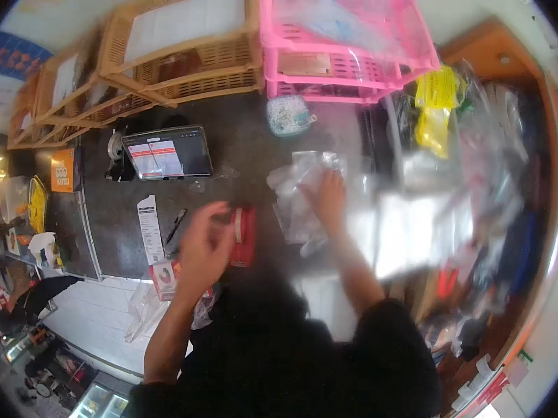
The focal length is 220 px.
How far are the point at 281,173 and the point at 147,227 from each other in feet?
1.53

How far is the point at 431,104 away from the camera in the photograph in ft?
1.43

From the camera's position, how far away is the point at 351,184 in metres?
0.59

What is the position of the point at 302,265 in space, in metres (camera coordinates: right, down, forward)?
(0.067, 0.158, 0.591)

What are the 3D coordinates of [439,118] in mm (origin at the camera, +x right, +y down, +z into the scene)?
(472, -264, 458)

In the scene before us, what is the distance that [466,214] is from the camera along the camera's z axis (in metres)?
0.59

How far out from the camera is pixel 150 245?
0.62 meters

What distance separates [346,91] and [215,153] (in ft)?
1.38

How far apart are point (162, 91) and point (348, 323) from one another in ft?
2.50

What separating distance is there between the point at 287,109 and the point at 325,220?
1.019 ft

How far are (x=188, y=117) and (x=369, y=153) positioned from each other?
54.0 cm

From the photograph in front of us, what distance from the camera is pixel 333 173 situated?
0.56 m

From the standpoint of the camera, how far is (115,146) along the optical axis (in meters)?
0.46

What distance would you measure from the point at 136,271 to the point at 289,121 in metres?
0.71

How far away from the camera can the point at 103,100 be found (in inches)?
15.01

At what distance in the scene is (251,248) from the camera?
602 mm

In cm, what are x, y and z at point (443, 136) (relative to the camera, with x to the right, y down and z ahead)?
(49.6, -21.7, 47.7)

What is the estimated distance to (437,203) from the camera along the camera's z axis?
550 millimetres
